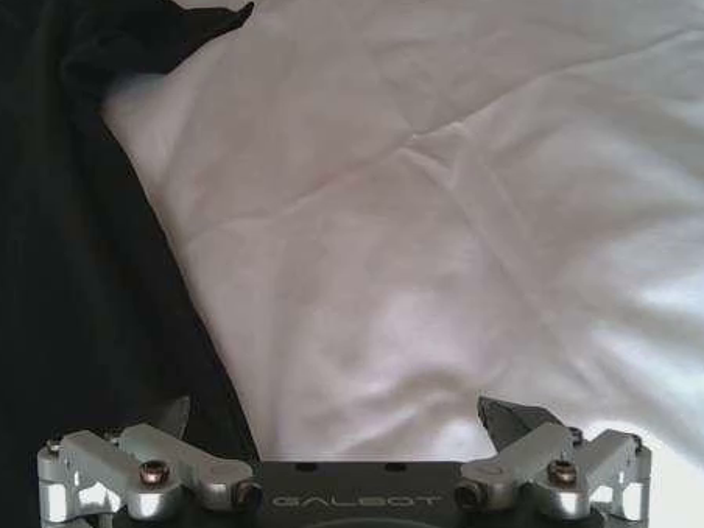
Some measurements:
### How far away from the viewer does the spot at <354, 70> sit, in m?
about 0.377 metres

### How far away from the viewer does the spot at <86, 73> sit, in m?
about 0.407 metres

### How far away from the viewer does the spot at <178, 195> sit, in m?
about 0.355 metres

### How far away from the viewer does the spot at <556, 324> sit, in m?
about 0.258 metres

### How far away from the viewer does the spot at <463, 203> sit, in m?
about 0.301 metres

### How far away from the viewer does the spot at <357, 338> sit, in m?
about 0.277 metres

